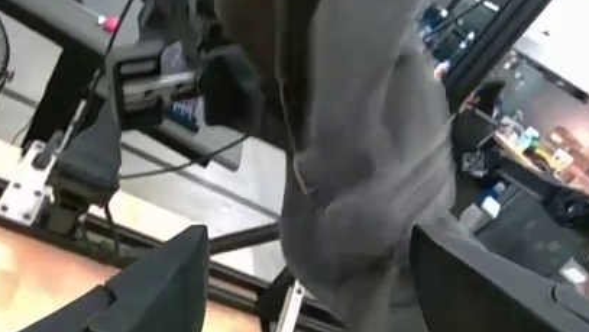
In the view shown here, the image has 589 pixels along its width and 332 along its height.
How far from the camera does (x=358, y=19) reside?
0.350 feet

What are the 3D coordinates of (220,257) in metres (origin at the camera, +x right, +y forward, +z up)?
(-0.134, 0.841, -0.164)

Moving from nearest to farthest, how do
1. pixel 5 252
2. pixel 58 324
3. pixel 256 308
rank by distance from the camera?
pixel 58 324 < pixel 5 252 < pixel 256 308

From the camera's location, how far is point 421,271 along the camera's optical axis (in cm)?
10.3

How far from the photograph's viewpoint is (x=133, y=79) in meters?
0.275

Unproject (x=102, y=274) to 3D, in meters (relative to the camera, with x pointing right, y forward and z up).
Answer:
(-0.278, 0.661, -0.156)

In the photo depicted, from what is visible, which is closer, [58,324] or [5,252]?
[58,324]

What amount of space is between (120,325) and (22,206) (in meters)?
0.678

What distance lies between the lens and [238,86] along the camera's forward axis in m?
0.291

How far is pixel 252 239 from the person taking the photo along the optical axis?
706 millimetres

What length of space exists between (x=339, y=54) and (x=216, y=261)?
0.747 m

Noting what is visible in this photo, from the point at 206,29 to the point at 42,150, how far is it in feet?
1.852

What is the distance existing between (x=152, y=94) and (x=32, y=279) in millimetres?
435

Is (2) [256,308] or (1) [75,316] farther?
(2) [256,308]

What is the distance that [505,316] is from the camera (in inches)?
2.91

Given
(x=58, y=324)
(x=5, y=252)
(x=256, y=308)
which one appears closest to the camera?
(x=58, y=324)

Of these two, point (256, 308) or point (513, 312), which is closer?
point (513, 312)

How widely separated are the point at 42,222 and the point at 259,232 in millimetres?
311

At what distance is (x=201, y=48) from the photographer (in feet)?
0.992

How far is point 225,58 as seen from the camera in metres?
0.282

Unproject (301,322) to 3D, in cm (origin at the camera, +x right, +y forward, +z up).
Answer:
(1.1, 83.6, -27.6)

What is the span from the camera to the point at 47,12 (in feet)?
2.923

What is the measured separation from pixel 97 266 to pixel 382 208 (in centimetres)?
64.4
